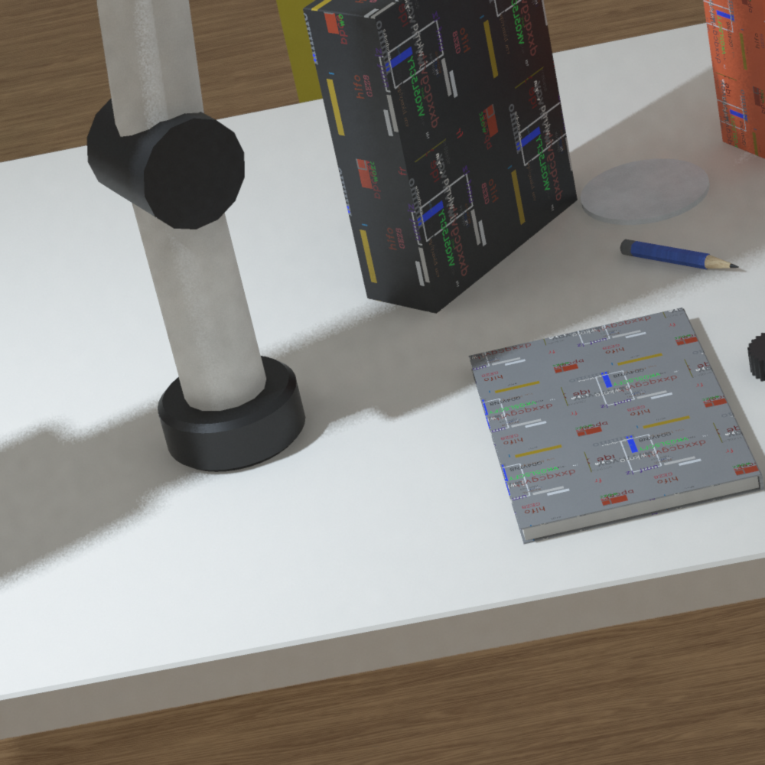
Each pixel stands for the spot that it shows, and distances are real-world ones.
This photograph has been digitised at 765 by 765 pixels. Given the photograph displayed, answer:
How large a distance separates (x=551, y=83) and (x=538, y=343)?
221mm

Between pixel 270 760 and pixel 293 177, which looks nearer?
pixel 293 177

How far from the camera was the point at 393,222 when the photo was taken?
1.657m

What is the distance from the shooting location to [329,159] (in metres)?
1.914

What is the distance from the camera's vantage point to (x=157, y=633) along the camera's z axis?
4.676 ft

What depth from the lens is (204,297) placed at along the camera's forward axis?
4.970 feet

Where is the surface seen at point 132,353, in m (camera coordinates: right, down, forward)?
(-0.168, -0.020, 1.712)

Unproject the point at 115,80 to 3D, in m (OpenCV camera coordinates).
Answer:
(-0.152, -0.173, 1.457)

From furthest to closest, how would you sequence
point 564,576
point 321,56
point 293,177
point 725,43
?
point 293,177 → point 725,43 → point 321,56 → point 564,576

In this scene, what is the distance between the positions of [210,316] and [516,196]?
0.291 m

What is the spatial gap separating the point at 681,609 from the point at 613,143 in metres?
0.539

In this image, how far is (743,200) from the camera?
173.1 cm

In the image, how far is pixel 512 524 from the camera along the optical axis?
57.11 inches

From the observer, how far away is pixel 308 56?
274.7cm

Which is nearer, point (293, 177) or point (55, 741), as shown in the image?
point (293, 177)

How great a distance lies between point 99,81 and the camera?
3.992 m

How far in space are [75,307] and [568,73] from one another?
17.38 inches
